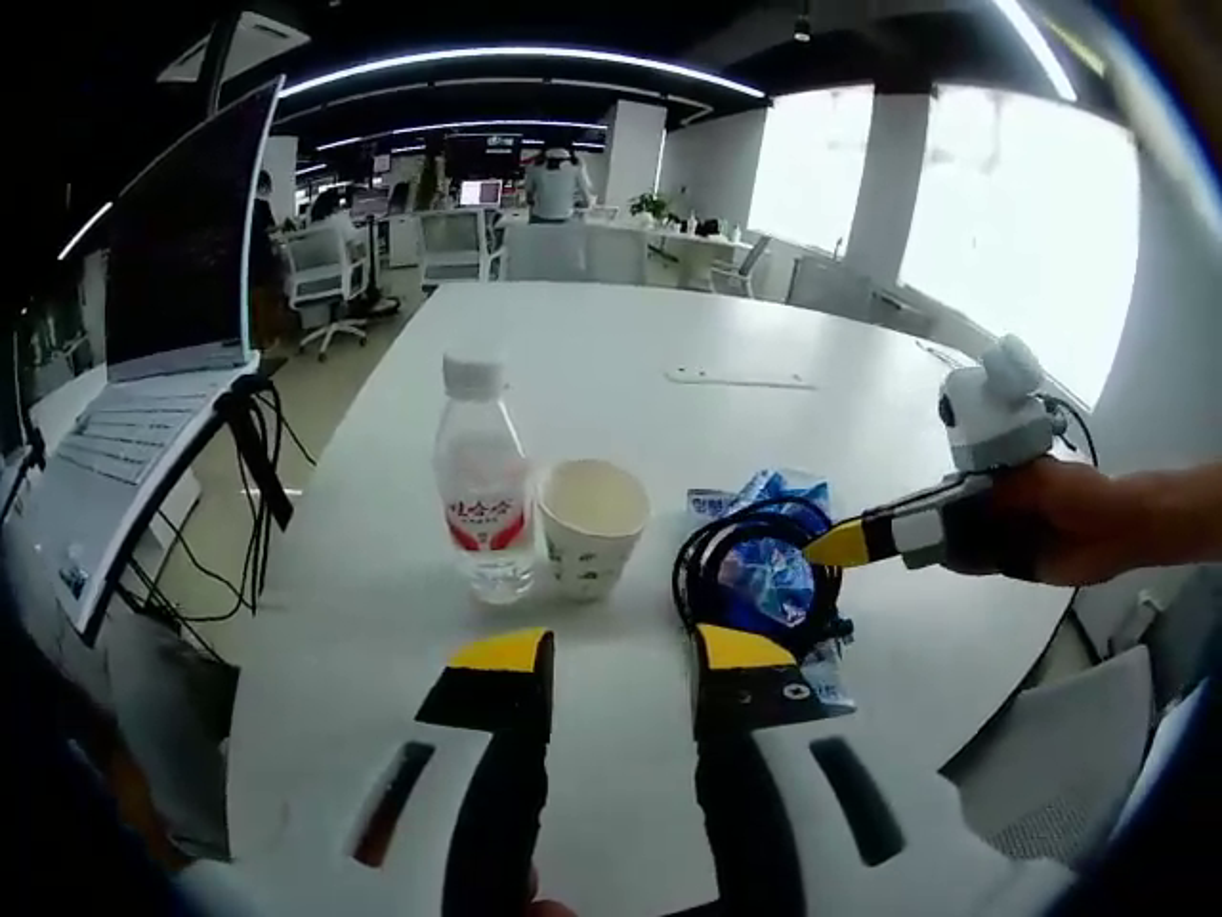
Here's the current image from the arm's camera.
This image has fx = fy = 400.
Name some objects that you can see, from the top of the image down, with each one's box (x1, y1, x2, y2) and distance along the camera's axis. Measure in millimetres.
1. computer monitor: [460, 180, 502, 206], 2682 mm
2. green potted plant: [630, 193, 668, 224], 3092 mm
3. white office chair: [416, 208, 504, 287], 2165 mm
4. white office chair: [284, 222, 369, 361], 1898 mm
5. white office chair: [502, 224, 588, 283], 1074 mm
6. white office chair: [584, 224, 647, 287], 1139 mm
7. white office chair: [710, 235, 771, 298], 2879 mm
8. white office chair: [787, 256, 873, 323], 2012 mm
9. clear plastic water bottle: [433, 353, 535, 606], 191 mm
10. white paper cup: [538, 458, 651, 602], 273 mm
11. blue plastic packet: [689, 468, 829, 636], 270 mm
12. coiled black cable: [672, 497, 853, 661], 262 mm

